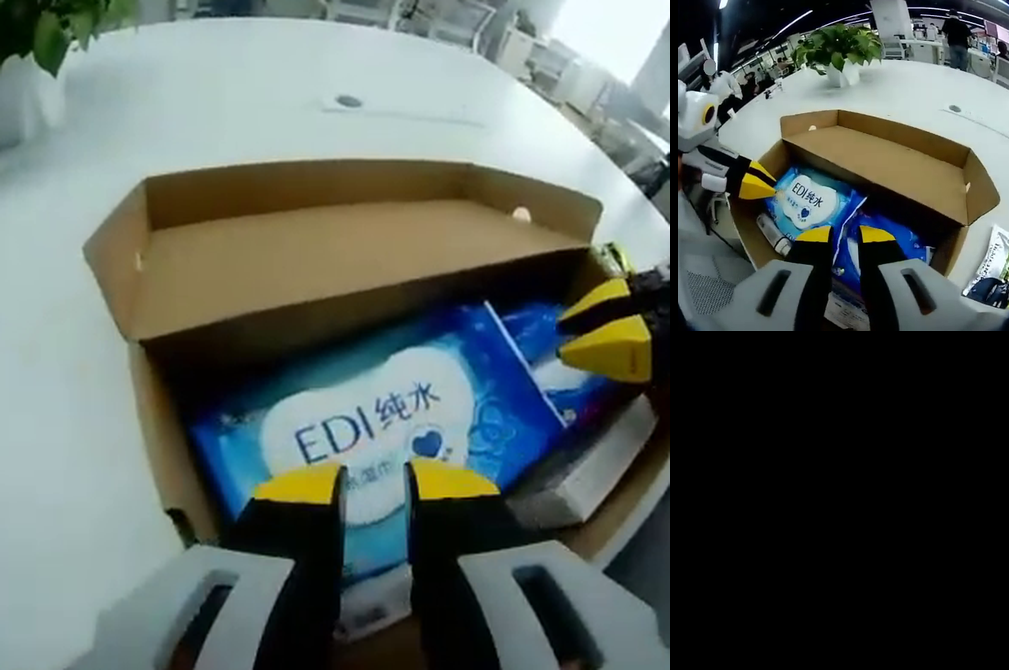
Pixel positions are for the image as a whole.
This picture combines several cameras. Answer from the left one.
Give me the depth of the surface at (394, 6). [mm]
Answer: 1658 mm from the camera.
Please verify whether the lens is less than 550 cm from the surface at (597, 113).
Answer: yes
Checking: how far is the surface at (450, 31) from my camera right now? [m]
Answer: 2.06 m.
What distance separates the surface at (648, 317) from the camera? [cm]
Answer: 12 cm from the camera.
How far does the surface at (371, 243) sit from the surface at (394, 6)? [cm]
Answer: About 262 cm apart.
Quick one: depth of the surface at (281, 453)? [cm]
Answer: Depth: 17 cm.
